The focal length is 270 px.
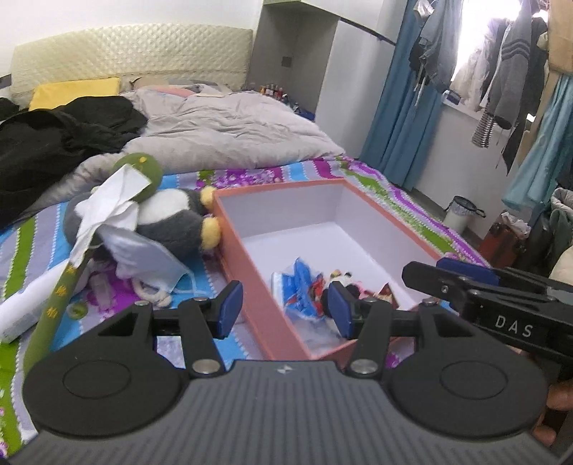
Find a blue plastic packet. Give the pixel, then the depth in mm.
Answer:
(298,286), 397 mm

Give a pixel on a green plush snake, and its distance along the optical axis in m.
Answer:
(139, 165), 0.411 m

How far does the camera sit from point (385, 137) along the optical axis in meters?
2.323

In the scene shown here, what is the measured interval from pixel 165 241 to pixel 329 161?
0.711m

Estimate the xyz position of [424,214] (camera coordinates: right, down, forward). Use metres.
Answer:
(0.457, -0.036, 0.804)

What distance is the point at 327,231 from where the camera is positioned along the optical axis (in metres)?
0.621

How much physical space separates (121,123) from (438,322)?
0.989m

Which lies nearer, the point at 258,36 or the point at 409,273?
the point at 409,273

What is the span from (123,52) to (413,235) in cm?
192.7

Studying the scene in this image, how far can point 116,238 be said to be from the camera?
33.6 cm

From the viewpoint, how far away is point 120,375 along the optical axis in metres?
0.049

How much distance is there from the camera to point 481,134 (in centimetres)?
123.5

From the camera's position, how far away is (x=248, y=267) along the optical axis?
34.2cm

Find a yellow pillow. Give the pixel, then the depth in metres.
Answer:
[75, 91], 1.102 metres

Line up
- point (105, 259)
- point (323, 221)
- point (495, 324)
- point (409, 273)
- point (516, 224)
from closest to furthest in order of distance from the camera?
point (495, 324)
point (409, 273)
point (105, 259)
point (323, 221)
point (516, 224)

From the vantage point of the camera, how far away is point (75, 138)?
498mm

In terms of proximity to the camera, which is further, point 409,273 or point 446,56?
point 446,56

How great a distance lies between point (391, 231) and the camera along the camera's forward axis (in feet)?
1.648

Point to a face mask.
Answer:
(147, 258)

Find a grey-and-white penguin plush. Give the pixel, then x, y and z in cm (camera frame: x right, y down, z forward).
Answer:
(172, 218), at (-18.0, -1.0, 39.8)

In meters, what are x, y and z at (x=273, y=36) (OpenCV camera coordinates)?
(-0.103, -1.516, 1.759)

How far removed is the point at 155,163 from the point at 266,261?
10.96 inches
